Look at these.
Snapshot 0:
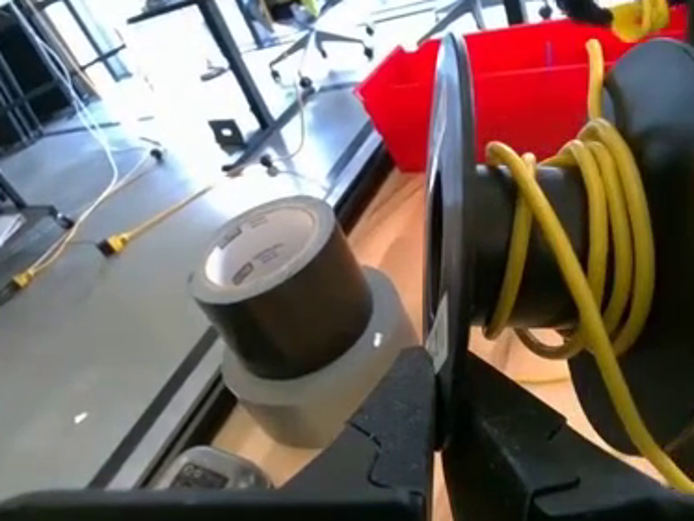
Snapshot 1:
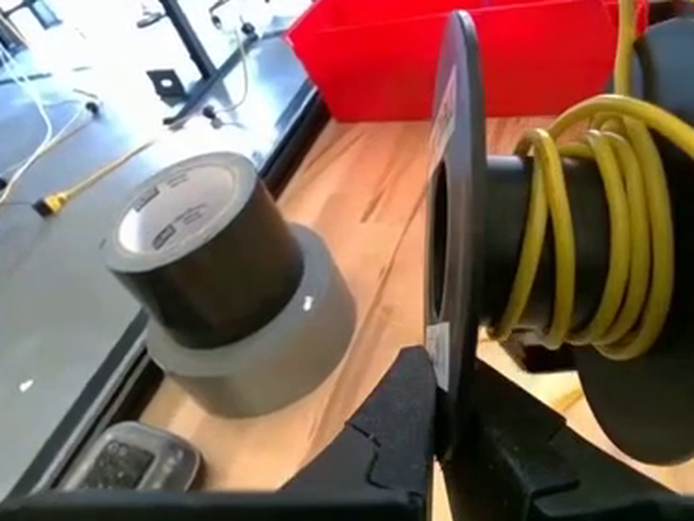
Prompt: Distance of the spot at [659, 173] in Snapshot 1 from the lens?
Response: From the look of it, the spot at [659, 173] in Snapshot 1 is 9.4 centimetres from the camera.

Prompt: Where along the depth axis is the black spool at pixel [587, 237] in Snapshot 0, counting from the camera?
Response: The photo places the black spool at pixel [587, 237] in Snapshot 0 at a depth of 10.5 centimetres.

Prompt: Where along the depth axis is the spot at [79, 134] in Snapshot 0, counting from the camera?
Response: The spot at [79, 134] in Snapshot 0 is at a depth of 439.1 centimetres.

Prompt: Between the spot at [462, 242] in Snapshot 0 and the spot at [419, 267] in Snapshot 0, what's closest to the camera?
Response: Comparing how far the spot at [462, 242] in Snapshot 0 and the spot at [419, 267] in Snapshot 0 are from the camera, the nearer is the spot at [462, 242] in Snapshot 0.

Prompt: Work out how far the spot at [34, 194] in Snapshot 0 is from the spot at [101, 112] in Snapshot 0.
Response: The segment joining the spot at [34, 194] in Snapshot 0 and the spot at [101, 112] in Snapshot 0 has a length of 79.1 centimetres.

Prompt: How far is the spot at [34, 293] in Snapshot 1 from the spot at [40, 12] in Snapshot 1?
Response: The direct distance between the spot at [34, 293] in Snapshot 1 and the spot at [40, 12] in Snapshot 1 works out to 248.5 centimetres.

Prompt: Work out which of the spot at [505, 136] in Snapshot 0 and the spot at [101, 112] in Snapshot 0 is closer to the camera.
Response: Of the spot at [505, 136] in Snapshot 0 and the spot at [101, 112] in Snapshot 0, the camera is closer to the spot at [505, 136] in Snapshot 0.

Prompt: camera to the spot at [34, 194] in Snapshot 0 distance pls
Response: The camera is separated from the spot at [34, 194] in Snapshot 0 by 375.8 centimetres.

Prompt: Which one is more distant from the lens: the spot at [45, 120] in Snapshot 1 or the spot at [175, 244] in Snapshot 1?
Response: Of the two, the spot at [45, 120] in Snapshot 1 and the spot at [175, 244] in Snapshot 1, the farther is the spot at [45, 120] in Snapshot 1.

